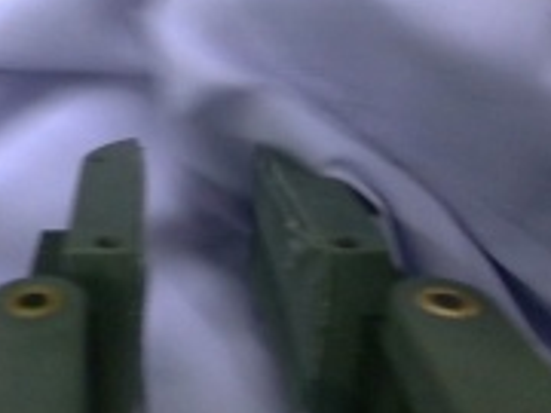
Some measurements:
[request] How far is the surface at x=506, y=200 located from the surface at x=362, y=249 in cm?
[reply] Just about 2.7 cm.
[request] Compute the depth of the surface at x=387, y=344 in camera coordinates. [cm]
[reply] 7.3 cm.
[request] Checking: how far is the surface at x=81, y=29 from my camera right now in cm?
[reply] Maybe 11.1 cm.
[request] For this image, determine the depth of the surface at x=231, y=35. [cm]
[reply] About 9.8 cm.
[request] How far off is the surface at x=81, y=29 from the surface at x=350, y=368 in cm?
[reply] Looks like 7.2 cm.
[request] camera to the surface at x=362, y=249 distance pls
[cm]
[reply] Maybe 7.9 cm.
